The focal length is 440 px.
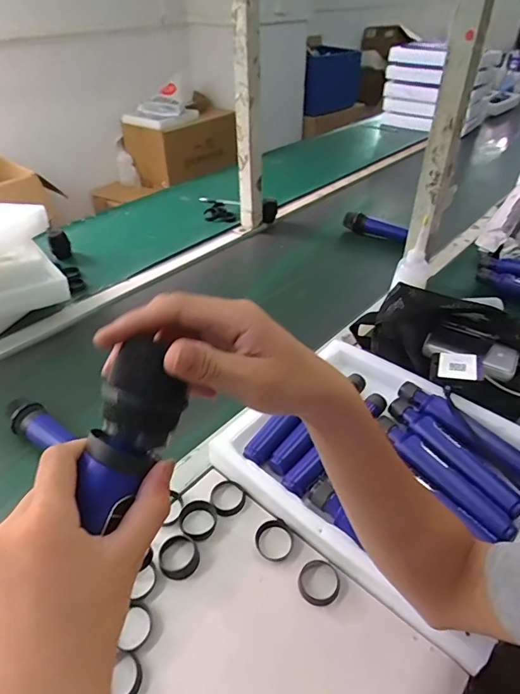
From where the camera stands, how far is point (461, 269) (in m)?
0.933

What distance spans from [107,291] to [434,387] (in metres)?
0.651

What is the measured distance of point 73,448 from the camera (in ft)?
0.809

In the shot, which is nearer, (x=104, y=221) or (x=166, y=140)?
(x=104, y=221)

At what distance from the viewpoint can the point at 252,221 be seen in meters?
1.126

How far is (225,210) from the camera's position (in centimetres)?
120.9

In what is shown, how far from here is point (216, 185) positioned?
52.51 inches

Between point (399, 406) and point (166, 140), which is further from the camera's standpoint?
point (166, 140)

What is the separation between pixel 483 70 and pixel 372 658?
7.077ft

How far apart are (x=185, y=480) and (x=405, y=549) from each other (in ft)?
0.989

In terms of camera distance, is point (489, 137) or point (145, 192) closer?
point (489, 137)

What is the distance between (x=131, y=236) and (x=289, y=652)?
3.336 ft

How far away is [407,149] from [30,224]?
1257mm

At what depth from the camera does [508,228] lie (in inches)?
39.68

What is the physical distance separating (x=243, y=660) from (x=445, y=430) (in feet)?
1.139

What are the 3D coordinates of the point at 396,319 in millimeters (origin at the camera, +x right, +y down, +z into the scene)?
(226, -45, 731)

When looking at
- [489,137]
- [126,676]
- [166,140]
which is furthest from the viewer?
[166,140]

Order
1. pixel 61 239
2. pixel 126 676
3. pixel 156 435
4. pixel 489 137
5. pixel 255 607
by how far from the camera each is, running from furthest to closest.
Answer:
1. pixel 489 137
2. pixel 61 239
3. pixel 255 607
4. pixel 126 676
5. pixel 156 435

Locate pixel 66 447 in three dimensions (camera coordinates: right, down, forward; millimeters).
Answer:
(-107, 55, 245)

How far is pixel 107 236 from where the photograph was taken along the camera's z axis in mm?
1146

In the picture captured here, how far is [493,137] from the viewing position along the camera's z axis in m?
1.807

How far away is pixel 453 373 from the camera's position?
2.110 feet

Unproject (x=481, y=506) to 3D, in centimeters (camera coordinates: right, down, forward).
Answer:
(24.8, 17.8, 49.7)
